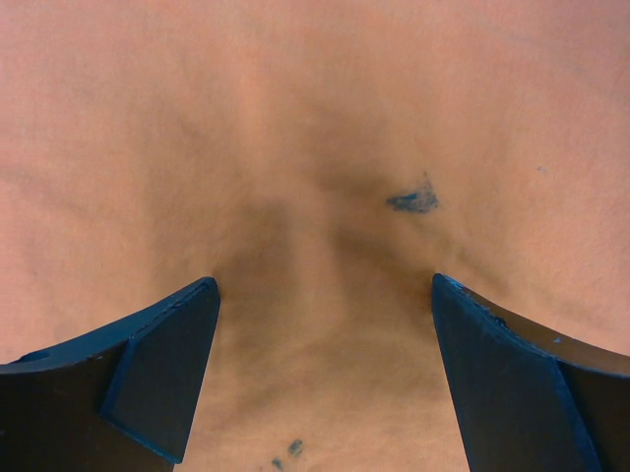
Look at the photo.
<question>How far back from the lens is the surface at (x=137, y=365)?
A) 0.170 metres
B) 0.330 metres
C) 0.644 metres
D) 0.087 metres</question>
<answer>D</answer>
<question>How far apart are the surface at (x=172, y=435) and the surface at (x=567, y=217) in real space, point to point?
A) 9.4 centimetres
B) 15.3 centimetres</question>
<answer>B</answer>
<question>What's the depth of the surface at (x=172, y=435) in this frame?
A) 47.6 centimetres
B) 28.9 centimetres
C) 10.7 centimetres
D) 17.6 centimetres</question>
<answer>C</answer>
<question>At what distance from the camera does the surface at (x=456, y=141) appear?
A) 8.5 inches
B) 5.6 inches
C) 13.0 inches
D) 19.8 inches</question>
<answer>B</answer>
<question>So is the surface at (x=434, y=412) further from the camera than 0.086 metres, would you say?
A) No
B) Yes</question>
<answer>B</answer>
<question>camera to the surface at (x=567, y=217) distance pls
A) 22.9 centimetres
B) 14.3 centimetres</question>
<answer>B</answer>
